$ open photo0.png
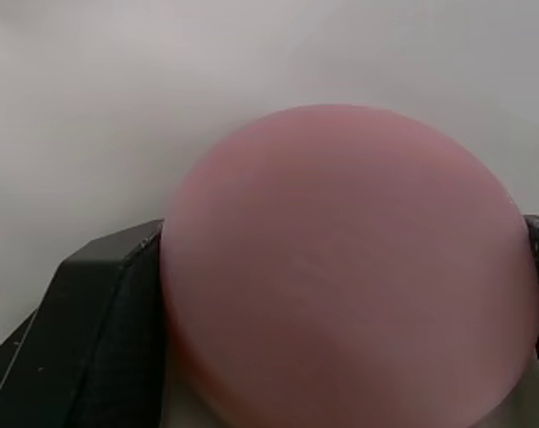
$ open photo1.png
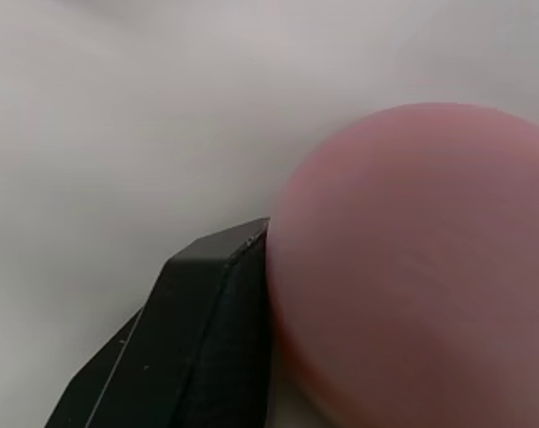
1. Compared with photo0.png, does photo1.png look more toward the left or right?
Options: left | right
left
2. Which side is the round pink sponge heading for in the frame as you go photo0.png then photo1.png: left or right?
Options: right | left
right
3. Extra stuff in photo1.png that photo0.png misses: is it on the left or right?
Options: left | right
left
